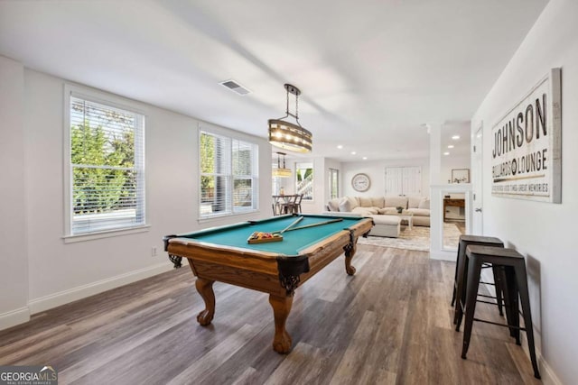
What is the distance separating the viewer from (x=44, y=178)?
261cm

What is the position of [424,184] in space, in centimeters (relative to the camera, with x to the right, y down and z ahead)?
(534, -32, 988)

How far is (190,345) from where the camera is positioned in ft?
6.53

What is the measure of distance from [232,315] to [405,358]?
5.12 feet

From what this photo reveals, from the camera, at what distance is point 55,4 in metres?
1.62

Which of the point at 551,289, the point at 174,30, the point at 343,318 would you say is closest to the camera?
the point at 551,289

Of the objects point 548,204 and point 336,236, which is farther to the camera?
point 336,236

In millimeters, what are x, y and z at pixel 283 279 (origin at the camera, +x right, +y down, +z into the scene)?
(-38, 565, 1628)

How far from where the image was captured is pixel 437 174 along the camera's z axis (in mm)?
4398

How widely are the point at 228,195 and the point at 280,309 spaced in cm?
339

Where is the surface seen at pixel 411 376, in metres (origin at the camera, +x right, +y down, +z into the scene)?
(0.81, 1.22, 1.66)

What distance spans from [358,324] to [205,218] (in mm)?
3073

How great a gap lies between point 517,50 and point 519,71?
0.61ft

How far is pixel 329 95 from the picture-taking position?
3160 mm

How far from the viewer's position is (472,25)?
1.82 meters

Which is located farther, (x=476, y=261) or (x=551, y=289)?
(x=476, y=261)

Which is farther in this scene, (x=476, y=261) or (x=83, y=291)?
(x=83, y=291)

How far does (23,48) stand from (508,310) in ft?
15.1

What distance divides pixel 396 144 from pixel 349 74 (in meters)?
4.87

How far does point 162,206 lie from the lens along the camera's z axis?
3756mm

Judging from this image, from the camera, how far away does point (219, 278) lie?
2.12 m

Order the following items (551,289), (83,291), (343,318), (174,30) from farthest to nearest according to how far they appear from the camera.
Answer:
(83,291)
(343,318)
(174,30)
(551,289)

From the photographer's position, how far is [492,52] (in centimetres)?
219
